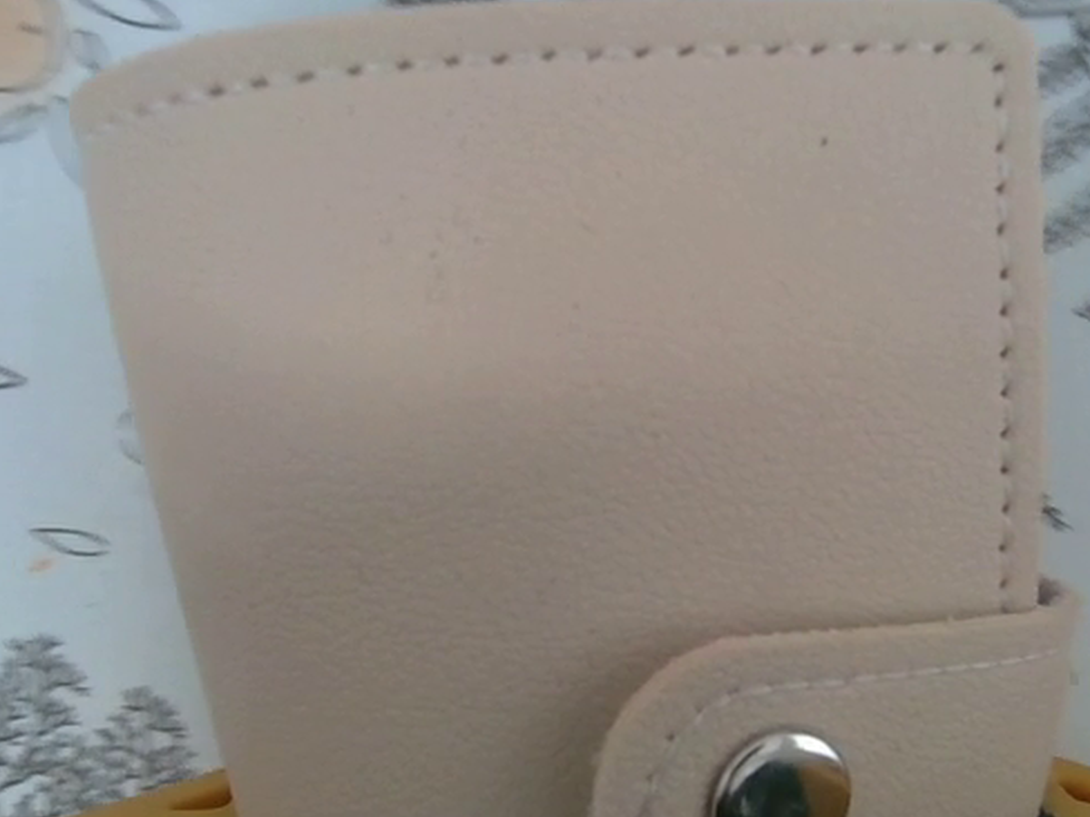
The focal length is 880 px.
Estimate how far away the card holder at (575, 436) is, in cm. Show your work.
Actual span ~ 6.3 cm
Edge pixels: (169, 551), (1040, 488)
Span in pixels = sqrt((1040 - 169)**2 + (551 - 488)**2) = 873 px
Depth = focal length * actual span / span in pixels = 880 * 6.3 / 873 = 6.4 cm
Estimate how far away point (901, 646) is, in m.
0.062
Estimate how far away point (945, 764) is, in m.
0.065
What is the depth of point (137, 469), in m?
0.092
